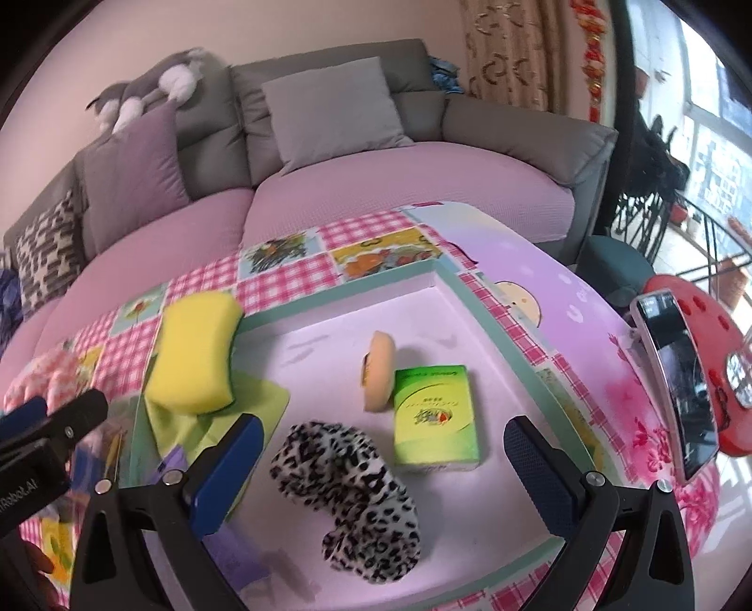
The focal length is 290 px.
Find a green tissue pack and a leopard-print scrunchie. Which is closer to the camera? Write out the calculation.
Green tissue pack: pixel (434, 416), depth ≈ 15.6 cm
Leopard-print scrunchie: pixel (332, 467), depth ≈ 12.9 cm
Depths: 12.9 < 15.6
Answer: leopard-print scrunchie
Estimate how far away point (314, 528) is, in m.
0.139
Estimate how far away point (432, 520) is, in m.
0.137
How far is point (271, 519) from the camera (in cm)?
14.3
